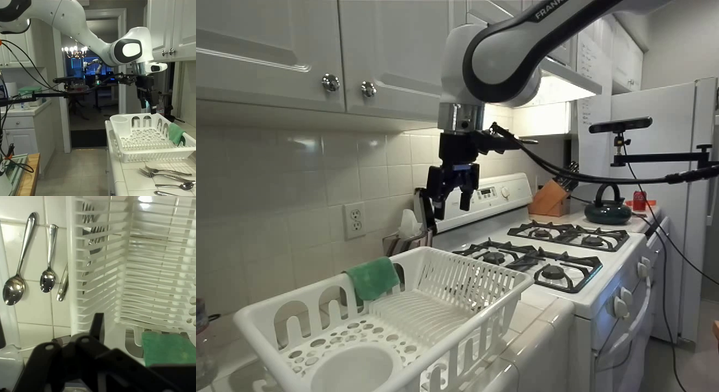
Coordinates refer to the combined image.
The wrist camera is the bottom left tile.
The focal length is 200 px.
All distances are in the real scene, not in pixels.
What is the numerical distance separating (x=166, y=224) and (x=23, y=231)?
10.26 inches

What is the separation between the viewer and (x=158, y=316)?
1.373 feet

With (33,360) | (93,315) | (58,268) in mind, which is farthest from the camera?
(58,268)

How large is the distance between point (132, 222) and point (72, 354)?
0.30 metres

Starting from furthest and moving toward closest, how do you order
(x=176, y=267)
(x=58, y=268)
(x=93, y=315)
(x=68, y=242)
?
(x=58, y=268), (x=176, y=267), (x=93, y=315), (x=68, y=242)

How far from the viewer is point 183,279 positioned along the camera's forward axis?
37.7 centimetres

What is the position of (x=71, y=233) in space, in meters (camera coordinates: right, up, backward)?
(-0.033, 0.077, -0.261)

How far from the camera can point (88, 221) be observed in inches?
14.21

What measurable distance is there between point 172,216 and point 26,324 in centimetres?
38.7

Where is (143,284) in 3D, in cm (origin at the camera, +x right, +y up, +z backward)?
(9.4, 2.0, -40.3)

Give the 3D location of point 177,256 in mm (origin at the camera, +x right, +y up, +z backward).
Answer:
(151, 71, -367)

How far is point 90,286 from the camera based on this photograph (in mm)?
332

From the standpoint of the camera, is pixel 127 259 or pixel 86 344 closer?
pixel 86 344

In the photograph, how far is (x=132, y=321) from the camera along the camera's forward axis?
1.413ft

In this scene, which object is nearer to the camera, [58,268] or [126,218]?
[126,218]

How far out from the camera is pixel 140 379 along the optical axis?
0.08 m

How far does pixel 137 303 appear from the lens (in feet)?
1.38

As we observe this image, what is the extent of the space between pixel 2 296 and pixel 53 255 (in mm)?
158

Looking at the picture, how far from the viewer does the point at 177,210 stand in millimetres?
333

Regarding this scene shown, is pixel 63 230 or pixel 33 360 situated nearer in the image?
pixel 33 360

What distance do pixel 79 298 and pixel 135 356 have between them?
16.7 centimetres

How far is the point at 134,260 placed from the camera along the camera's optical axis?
0.39 m

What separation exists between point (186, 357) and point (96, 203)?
317 mm
